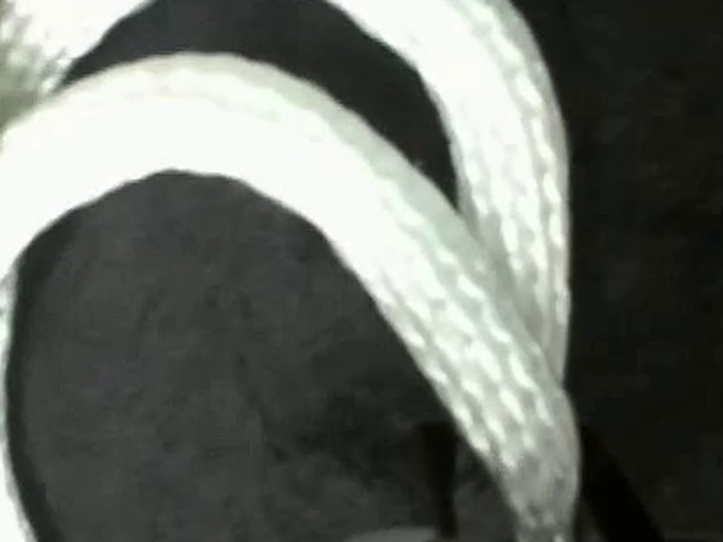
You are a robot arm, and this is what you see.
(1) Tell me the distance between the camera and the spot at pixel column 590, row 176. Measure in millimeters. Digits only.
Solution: 177
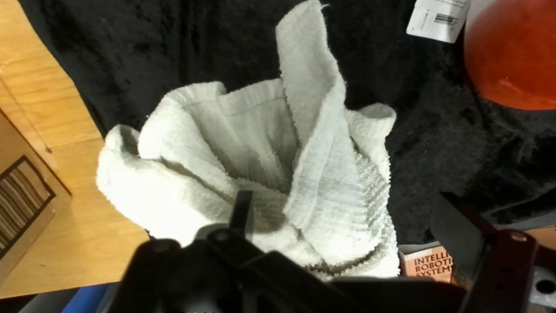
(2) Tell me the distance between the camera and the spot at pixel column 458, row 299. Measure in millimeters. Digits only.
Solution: 87
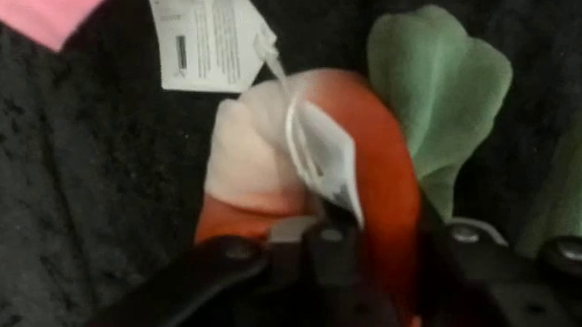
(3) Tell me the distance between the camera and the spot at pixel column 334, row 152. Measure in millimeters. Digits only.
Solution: 141
